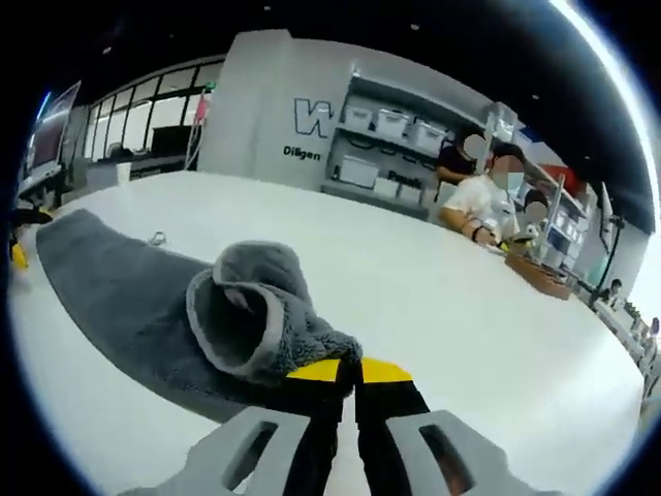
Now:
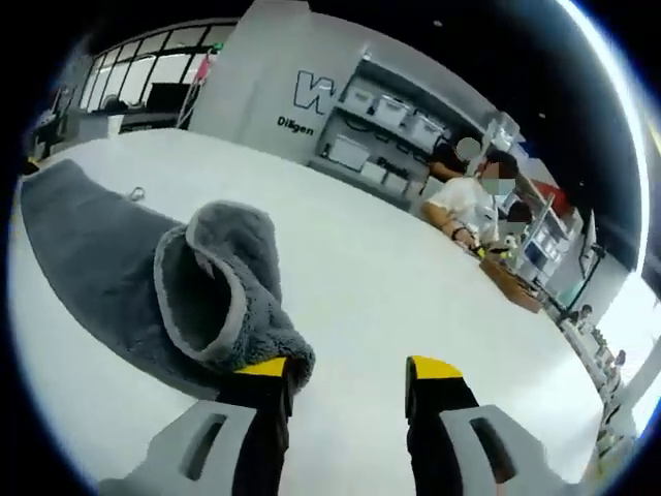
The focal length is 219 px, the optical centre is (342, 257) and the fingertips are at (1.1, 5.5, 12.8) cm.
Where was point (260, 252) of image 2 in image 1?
[288, 281]
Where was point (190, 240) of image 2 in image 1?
[218, 278]
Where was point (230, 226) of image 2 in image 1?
[255, 263]
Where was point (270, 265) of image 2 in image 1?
[299, 290]
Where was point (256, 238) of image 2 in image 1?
[282, 270]
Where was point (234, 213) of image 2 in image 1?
[256, 251]
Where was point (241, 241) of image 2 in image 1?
[267, 276]
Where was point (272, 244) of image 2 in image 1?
[298, 274]
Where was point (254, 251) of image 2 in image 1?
[282, 282]
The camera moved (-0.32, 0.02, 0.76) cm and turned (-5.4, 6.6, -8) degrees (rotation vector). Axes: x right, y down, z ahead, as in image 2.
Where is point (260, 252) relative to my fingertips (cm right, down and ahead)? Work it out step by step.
In image 1: (288, 281)
Lens distortion: small
Corrected for the turn = (288, 281) rotated by (5.4, -6.6, 8) degrees = (259, 251)
Disparity in x = 259 - 260 = -1 px, too small to triangulate
Estimated depth ~ 17.5 cm
Right of the camera ~ -6.9 cm
Down from the camera ~ -0.4 cm
Offset = (right, down, depth) - fingertips = (-6.9, -0.4, 17.5) - (1.1, 5.5, 12.8) = (-8.0, -5.9, 4.7) cm
Is that point where the fingertips would close? no
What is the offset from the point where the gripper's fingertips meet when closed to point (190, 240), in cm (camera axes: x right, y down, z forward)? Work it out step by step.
In image 1: (218, 278)
Lens distortion: too large to triangulate
Estimated depth ~ 13.5 cm
Right of the camera ~ -11.4 cm
Down from the camera ~ -1.3 cm
Offset = (right, down, depth) - fingertips = (-11.4, -1.3, 13.5) - (1.1, 5.5, 12.8) = (-12.5, -6.8, 0.7) cm
Is that point where the fingertips would close? no
